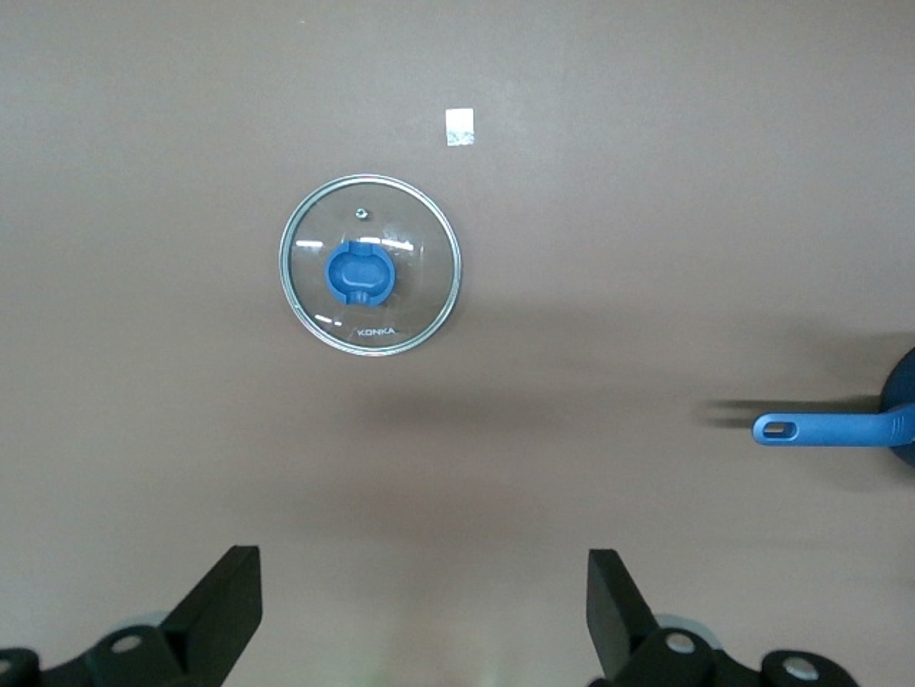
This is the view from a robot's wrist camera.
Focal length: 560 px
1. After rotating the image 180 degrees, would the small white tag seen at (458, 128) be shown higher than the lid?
no
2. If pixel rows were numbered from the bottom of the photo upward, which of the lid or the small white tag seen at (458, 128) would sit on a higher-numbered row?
the small white tag
